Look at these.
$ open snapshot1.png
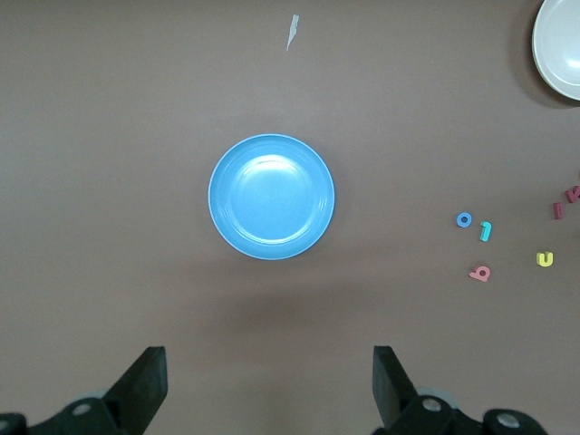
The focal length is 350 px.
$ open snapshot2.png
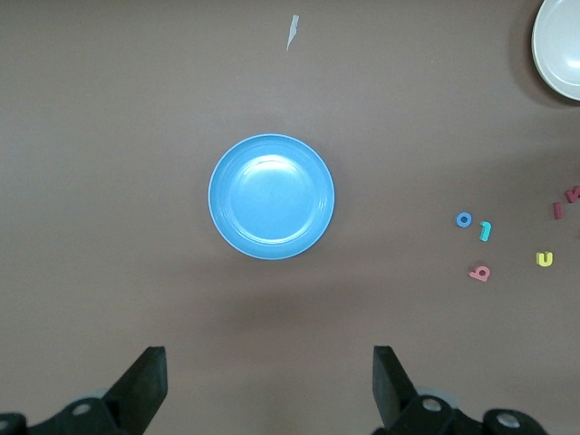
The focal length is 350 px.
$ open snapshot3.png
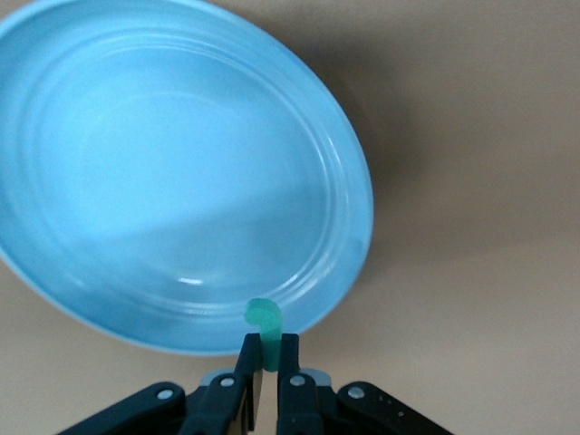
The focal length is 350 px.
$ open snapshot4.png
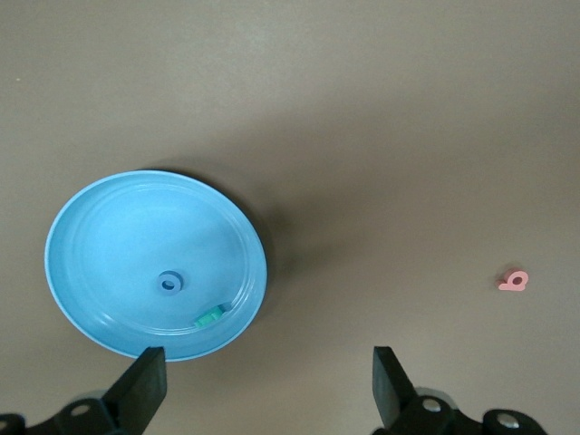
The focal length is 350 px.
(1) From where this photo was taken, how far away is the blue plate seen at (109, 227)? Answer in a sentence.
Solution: The blue plate seen at (109, 227) sits about 32.5 centimetres away.
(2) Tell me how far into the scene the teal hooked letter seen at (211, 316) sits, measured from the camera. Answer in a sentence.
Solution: The depth is 35.6 centimetres.
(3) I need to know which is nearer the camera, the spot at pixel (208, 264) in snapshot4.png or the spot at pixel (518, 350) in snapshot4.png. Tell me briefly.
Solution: Closer: the spot at pixel (208, 264) in snapshot4.png
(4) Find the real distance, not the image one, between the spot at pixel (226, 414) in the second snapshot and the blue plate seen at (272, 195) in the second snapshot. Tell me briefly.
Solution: About 39.9 centimetres.
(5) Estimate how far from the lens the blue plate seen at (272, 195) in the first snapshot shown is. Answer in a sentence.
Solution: It's roughly 56.9 centimetres from the lens.
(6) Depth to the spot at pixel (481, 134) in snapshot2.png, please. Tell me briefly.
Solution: Estimated at 56.9 centimetres.
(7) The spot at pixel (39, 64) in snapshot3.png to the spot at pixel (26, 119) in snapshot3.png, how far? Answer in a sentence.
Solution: I'd say 2.9 centimetres.
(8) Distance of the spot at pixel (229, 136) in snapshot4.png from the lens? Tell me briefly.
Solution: Looks like 31.3 centimetres.
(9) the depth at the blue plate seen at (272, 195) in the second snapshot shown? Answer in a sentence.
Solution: I'd say 57.0 centimetres.
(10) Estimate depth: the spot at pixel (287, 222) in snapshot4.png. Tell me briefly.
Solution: 34.5 centimetres from the camera.
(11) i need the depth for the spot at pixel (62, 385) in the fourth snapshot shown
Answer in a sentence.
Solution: The depth is 38.1 centimetres.
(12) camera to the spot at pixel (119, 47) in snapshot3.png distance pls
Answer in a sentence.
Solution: The depth is 14.7 centimetres.
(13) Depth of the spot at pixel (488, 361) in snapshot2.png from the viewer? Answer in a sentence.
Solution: The depth is 61.9 centimetres.
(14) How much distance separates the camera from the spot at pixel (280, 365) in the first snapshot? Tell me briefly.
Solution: Looks like 61.0 centimetres.
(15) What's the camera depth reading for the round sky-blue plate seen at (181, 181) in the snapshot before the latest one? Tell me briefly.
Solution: Close to 18.2 centimetres.
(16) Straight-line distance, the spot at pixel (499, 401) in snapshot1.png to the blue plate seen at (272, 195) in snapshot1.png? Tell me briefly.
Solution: Around 55.1 centimetres.
